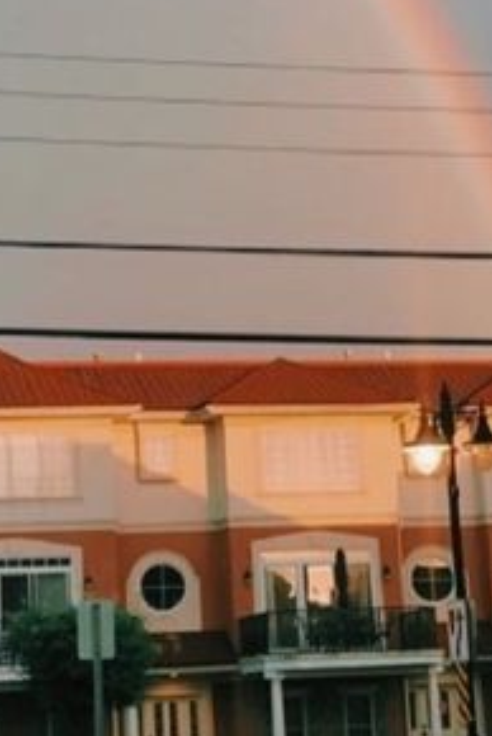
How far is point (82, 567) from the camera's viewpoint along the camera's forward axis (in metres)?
47.5

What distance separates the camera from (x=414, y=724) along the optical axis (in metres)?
49.2

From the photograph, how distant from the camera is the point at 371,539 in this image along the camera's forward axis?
161 feet

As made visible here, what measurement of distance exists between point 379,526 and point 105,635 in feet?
113

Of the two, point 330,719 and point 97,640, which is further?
point 330,719

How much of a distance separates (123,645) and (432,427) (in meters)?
15.4

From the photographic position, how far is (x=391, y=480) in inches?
1948

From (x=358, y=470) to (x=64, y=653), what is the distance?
11572mm

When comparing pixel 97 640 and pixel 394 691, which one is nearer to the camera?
pixel 97 640

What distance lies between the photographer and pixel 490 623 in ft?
163

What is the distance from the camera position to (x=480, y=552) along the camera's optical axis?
5005cm

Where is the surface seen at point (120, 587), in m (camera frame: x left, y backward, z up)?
(3.24, -48.33, -5.67)

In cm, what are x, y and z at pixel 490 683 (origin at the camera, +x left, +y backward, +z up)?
(-651, -5004, -841)

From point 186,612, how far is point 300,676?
3.54 m

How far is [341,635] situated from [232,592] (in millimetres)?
3098

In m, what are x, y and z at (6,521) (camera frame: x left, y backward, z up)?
(6.06, -47.29, -3.89)

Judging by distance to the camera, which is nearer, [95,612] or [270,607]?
[95,612]

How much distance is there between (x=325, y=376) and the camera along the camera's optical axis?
2012 inches

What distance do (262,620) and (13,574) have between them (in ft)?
20.9

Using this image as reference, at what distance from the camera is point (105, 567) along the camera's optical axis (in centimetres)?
4772

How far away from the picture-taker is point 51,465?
47.6 meters
